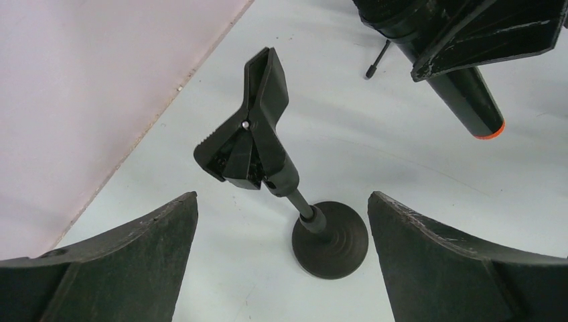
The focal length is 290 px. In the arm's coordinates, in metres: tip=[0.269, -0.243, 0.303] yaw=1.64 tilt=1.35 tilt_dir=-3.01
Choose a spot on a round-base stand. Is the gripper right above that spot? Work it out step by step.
Round-base stand: at (332, 258)
Spot straight below the gripper: (345, 264)
Offset right in the image ≈ -0.016 m
Offset up in the image ≈ 0.008 m
Image right, in the arm's axes = (cos(yaw), sin(yaw)) = (cos(1.64), sin(1.64)) = (-0.069, 0.998)
Image up, in the arm's axes = (-sin(yaw), cos(yaw)) = (-0.998, -0.069)
Move = offset right × image right + offset up × image up = -0.016 × (-0.069, 0.998) + 0.008 × (-0.998, -0.069) = (-0.007, -0.017) m
Target = tip + move = (0.269, -0.243) + (-0.007, -0.017) = (0.262, -0.260) m
Distance to move = √((-0.007)² + (-0.017)²) = 0.018 m
Lined up (within 0.02 m)? 0.018 < 0.02, so yes
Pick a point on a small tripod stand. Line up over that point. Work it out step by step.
Small tripod stand: at (241, 155)
Spot straight below the gripper: (345, 264)
Offset right in the image ≈ -0.017 m
Offset up in the image ≈ 0.018 m
Image right, in the arm's axes = (cos(yaw), sin(yaw)) = (cos(1.64), sin(1.64)) = (-0.069, 0.998)
Image up, in the arm's axes = (-sin(yaw), cos(yaw)) = (-0.998, -0.069)
Move = offset right × image right + offset up × image up = -0.017 × (-0.069, 0.998) + 0.018 × (-0.998, -0.069) = (-0.017, -0.018) m
Target = tip + move = (0.269, -0.243) + (-0.017, -0.018) = (0.252, -0.261) m
Distance to move = √((-0.017)² + (-0.018)²) = 0.025 m
Already lined up (within 0.02 m)? 0.025 ≥ 0.02, so no
